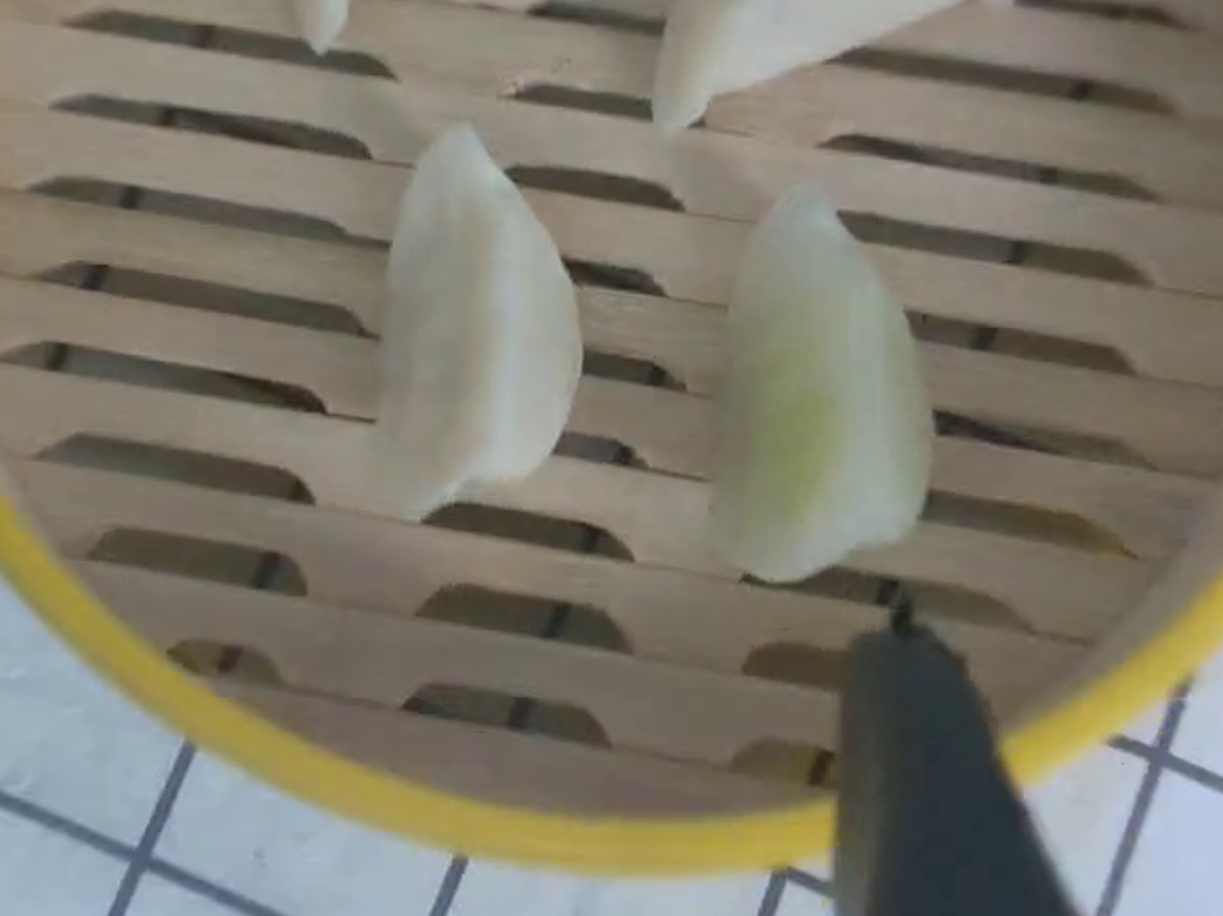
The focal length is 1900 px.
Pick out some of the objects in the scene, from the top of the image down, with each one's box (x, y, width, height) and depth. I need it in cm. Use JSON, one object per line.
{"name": "white dumpling", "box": [368, 126, 214, 395], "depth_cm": 27.6}
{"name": "white dumpling", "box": [710, 187, 225, 395], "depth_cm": 27.8}

